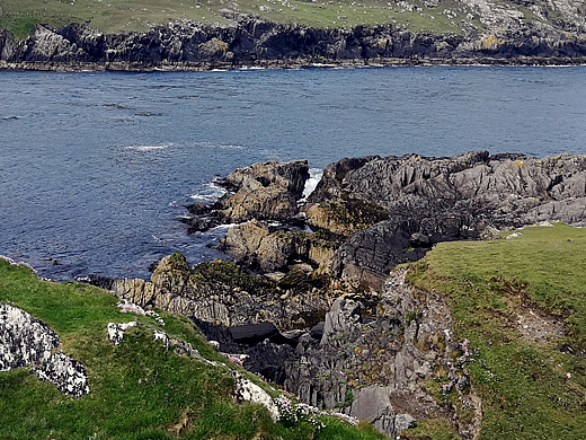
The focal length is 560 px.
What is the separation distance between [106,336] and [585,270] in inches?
1003

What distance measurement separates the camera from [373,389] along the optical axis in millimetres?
26475

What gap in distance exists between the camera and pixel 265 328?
38301 millimetres

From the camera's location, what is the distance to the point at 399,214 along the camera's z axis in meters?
58.4

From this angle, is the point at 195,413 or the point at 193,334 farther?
the point at 193,334

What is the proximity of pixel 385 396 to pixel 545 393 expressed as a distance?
6.73 meters

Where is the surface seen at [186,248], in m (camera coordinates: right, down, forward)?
(-10.15, 2.74, 53.01)

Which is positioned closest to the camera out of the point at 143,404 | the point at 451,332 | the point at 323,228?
the point at 143,404

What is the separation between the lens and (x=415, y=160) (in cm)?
6803

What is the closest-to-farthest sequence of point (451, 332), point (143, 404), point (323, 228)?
point (143, 404) < point (451, 332) < point (323, 228)

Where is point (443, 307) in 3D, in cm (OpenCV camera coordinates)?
(793, 461, 2963)

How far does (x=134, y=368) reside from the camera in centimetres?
1957

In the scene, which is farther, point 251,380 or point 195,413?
point 251,380

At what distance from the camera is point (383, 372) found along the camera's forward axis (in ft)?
93.1

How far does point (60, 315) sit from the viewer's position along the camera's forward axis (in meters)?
22.4

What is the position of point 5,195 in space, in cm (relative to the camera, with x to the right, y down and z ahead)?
(-3405, -286, 6549)

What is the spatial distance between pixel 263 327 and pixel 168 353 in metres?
18.4

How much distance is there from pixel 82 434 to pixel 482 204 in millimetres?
52300

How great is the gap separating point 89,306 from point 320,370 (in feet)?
41.3

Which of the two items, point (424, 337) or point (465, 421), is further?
point (424, 337)

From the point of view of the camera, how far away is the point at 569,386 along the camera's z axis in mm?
23660

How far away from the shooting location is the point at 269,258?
49.1 m

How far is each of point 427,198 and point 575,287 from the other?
33829 millimetres
